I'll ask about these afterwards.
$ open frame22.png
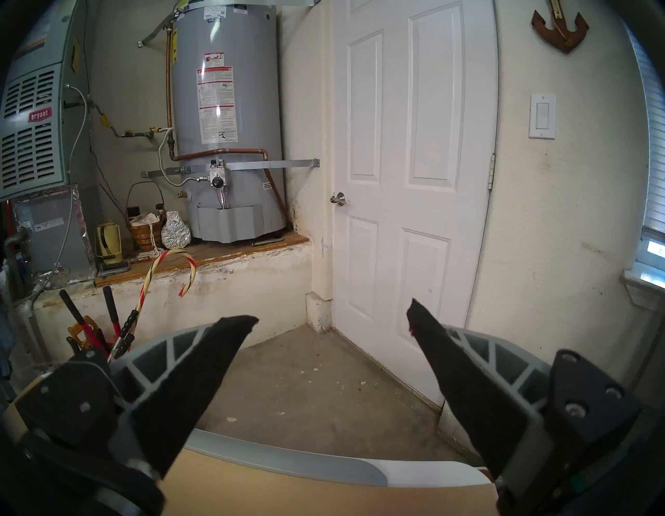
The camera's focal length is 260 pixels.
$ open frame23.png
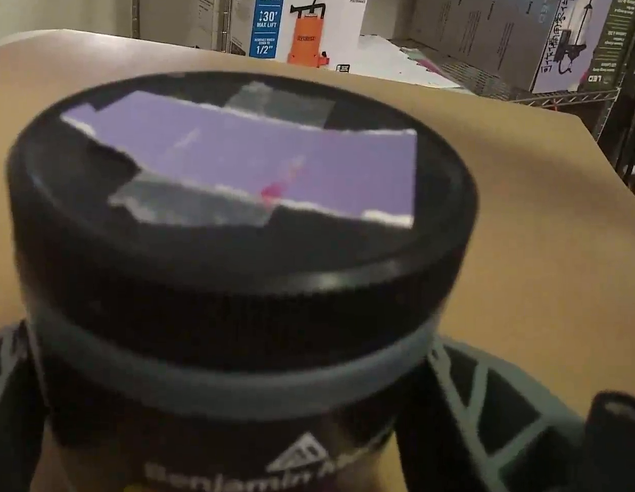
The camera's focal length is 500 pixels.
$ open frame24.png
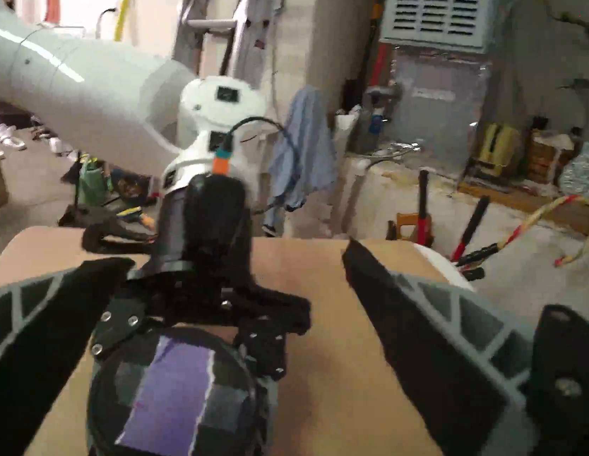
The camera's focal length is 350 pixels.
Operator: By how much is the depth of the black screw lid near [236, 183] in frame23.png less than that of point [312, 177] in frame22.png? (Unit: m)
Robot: 1.39 m
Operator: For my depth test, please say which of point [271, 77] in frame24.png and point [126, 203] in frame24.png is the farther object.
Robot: Point [126, 203] in frame24.png
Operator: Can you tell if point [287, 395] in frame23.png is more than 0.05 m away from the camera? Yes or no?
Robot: Yes
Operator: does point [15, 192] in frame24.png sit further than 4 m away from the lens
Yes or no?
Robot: No
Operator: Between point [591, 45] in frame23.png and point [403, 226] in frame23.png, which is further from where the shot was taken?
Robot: Point [591, 45] in frame23.png
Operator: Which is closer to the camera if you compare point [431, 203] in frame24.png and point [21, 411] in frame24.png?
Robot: Point [21, 411] in frame24.png
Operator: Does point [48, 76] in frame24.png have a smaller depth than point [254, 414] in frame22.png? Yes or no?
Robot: Yes
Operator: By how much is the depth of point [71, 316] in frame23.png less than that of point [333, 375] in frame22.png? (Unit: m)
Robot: 1.25 m
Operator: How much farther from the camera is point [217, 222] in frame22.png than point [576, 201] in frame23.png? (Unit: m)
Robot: 1.04 m
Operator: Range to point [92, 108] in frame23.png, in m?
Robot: 0.07 m
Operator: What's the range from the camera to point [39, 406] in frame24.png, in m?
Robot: 0.07 m
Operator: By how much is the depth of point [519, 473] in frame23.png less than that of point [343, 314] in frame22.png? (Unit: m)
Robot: 1.45 m
